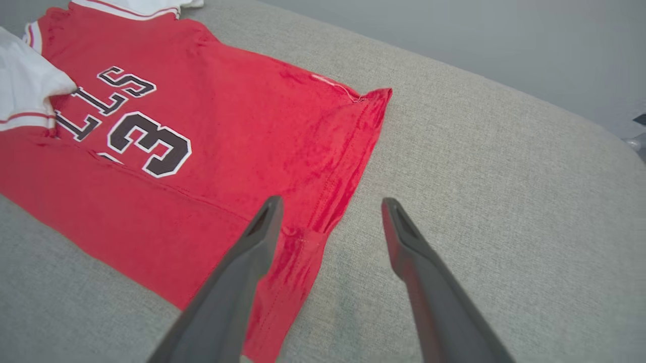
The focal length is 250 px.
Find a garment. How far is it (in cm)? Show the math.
Position in the image: (242, 131)
Opposite edges: (105, 263), (213, 35)
Apparent size = sqrt((213 - 105)**2 + (263 - 35)**2) = 252 px
Physical size ~ 25.9 cm
Distance from the camera = focal length * physical size / apparent size = 250 * 25.9 / 252 = 25.7 cm
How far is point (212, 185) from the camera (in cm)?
21.5
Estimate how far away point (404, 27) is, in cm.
43.1
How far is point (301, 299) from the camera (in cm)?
18.7
